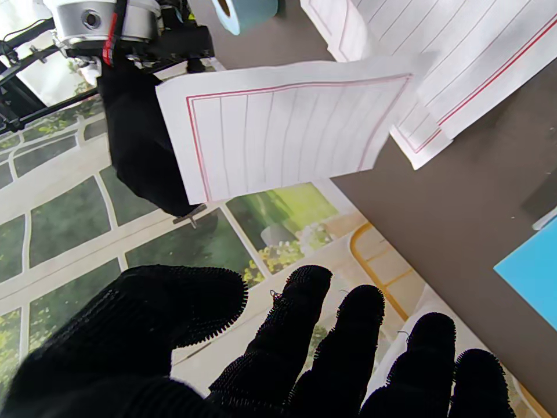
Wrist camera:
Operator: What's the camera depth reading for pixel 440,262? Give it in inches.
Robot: 17 inches
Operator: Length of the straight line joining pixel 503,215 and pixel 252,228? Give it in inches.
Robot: 16 inches
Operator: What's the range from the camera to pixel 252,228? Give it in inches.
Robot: 23 inches
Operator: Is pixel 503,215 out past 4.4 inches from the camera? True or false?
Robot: True
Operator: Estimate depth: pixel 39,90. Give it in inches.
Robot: 101 inches
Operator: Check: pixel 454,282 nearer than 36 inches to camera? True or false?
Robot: True
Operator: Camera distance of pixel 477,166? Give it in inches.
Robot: 11 inches
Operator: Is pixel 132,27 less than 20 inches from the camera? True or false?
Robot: True
